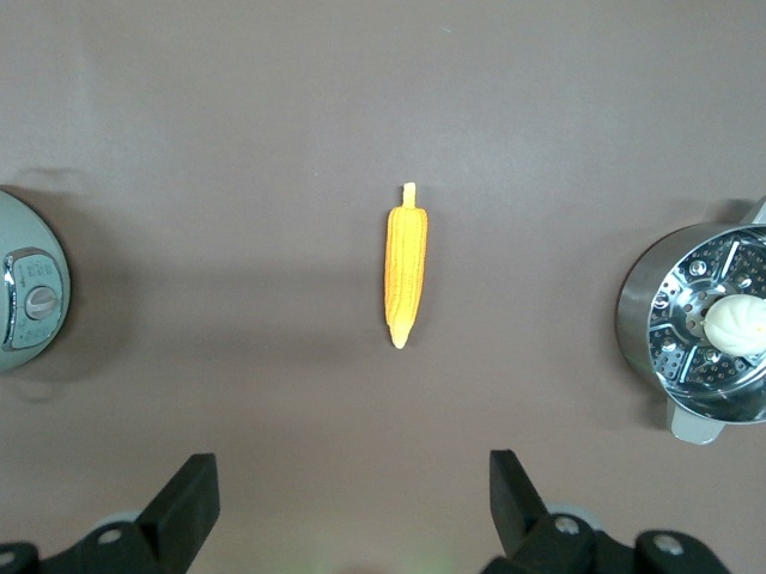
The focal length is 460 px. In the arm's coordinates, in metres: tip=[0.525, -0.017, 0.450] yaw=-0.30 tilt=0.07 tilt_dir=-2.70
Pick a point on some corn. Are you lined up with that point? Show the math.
Corn: at (408, 220)
Going straight down, the gripper lands at: (390, 283)
Offset right in the image ≈ 0.023 m
Offset up in the image ≈ 0.076 m
Image right, in the arm's axes = (cos(yaw), sin(yaw)) = (cos(-0.30), sin(-0.30)) = (0.955, -0.296)
Image up, in the arm's axes = (-sin(yaw), cos(yaw)) = (0.296, 0.955)
Move = offset right × image right + offset up × image up = 0.023 × (0.955, -0.296) + 0.076 × (0.296, 0.955) = (0.044, 0.066) m
Target = tip + move = (0.525, -0.017) + (0.044, 0.066) = (0.569, 0.049) m
Length of the move = √(0.044² + 0.066²) = 0.079 m
Lined up (within 0.02 m)? 0.079 ≥ 0.02, so no
